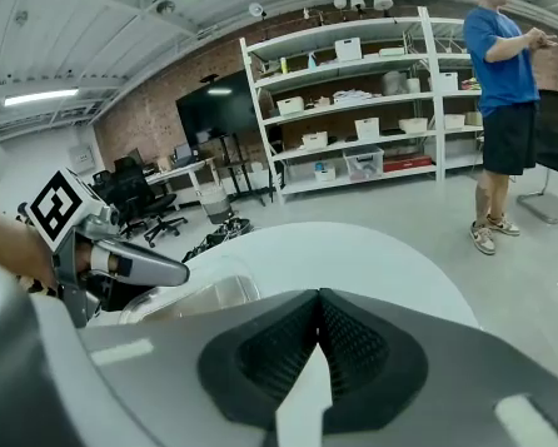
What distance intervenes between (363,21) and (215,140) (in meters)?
2.554

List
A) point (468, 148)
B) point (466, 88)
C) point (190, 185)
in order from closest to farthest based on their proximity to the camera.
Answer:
1. point (466, 88)
2. point (468, 148)
3. point (190, 185)

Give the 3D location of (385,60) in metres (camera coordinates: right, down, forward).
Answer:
(1.006, -1.618, 1.259)

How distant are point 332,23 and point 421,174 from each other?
2.400 meters

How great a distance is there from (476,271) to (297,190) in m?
1.918

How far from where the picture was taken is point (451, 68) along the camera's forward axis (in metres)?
1.306

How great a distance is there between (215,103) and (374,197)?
227.0cm

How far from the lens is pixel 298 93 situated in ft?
7.152

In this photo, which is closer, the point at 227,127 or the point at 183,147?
the point at 227,127

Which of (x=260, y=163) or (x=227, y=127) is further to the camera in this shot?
(x=260, y=163)

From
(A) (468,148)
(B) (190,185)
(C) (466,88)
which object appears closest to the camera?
(C) (466,88)

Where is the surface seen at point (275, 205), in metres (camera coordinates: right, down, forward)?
(-0.044, -0.221, 2.418)

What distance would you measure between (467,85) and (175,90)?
418.8 centimetres

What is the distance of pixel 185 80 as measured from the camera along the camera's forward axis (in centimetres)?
246.0

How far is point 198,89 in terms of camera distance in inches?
81.86

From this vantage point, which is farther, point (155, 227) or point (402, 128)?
point (155, 227)

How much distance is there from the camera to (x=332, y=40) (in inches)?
60.45

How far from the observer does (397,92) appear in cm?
145.2

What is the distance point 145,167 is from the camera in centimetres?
336.6

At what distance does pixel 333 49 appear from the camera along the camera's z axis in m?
1.735

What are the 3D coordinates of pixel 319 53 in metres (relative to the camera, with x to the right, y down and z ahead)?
(0.428, -2.174, 1.808)

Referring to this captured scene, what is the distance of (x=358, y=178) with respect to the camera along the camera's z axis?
190.3 cm

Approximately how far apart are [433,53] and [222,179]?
3.385m
